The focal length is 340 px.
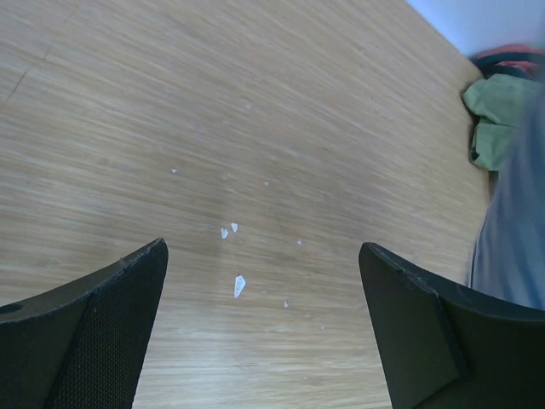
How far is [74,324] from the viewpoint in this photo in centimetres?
7.7

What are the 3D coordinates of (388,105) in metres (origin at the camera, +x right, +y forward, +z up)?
(0.150, 0.433, 0.131)

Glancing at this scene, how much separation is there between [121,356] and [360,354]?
0.260 meters

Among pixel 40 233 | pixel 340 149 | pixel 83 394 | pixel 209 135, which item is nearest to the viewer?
pixel 83 394

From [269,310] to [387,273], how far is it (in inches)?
6.47

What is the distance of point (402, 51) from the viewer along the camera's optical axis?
1.595ft

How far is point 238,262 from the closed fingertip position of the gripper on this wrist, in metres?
0.113

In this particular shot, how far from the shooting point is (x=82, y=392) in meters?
0.080

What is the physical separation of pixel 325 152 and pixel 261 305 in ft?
0.550

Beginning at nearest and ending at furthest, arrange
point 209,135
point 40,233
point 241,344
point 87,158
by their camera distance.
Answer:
point 40,233 < point 87,158 < point 241,344 < point 209,135

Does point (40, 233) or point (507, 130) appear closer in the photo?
point (40, 233)

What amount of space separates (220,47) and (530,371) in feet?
0.998

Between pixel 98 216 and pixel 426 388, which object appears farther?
pixel 98 216

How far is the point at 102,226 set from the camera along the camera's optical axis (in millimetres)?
207

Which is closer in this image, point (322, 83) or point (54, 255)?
point (54, 255)

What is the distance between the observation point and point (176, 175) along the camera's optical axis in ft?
0.799

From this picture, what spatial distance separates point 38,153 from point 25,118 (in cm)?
2.2

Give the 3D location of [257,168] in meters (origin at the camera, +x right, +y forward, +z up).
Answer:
(-0.013, 0.288, 0.033)

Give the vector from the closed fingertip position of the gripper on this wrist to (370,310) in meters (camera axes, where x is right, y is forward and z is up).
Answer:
(0.043, -0.014, -0.024)

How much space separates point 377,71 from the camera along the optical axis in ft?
1.428

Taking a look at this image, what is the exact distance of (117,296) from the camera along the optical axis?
0.325 feet

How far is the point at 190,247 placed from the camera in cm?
23.7

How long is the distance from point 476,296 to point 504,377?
0.025m

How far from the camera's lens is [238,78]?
0.975 feet

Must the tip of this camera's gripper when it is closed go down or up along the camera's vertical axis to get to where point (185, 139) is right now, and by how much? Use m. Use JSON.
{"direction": "up", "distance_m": 0.069}

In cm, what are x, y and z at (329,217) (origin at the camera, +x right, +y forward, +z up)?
(5.4, 32.4, -1.1)

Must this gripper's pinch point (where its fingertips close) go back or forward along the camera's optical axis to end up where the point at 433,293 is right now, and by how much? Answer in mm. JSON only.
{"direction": "back", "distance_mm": 63}
